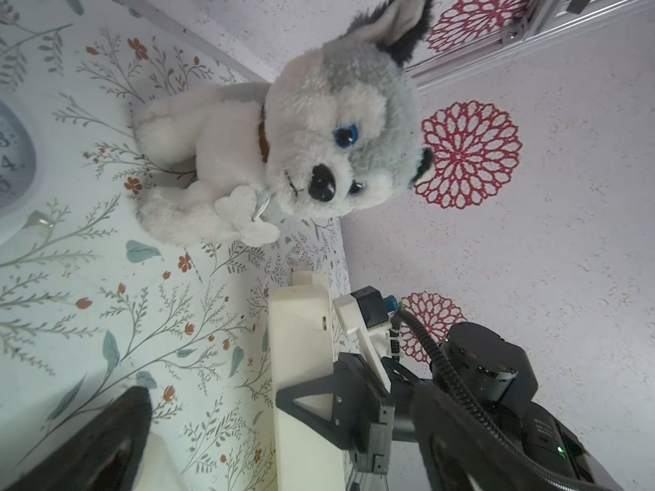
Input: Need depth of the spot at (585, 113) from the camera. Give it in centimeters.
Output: 55.5 cm
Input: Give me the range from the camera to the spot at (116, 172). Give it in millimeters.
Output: 213 mm
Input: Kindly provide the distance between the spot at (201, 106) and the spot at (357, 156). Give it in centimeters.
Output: 14.8 cm
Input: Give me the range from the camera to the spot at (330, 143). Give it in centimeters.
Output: 17.3 cm
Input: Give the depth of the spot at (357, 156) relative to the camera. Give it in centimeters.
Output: 17.8 cm
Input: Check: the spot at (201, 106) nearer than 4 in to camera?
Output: no
